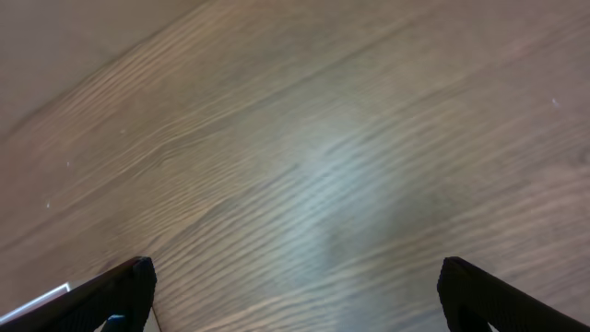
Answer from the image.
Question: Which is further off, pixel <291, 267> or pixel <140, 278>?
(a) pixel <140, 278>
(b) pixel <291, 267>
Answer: b

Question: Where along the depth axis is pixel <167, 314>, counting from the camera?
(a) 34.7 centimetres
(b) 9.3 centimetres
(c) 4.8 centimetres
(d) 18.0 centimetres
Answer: a

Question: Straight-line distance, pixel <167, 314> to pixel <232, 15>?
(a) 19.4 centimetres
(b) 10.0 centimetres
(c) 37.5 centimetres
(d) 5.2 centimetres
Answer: c

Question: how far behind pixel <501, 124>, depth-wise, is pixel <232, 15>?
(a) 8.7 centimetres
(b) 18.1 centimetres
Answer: a

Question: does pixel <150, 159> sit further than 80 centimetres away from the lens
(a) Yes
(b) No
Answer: b

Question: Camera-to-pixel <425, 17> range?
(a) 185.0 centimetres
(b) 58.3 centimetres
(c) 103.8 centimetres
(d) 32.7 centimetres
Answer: d

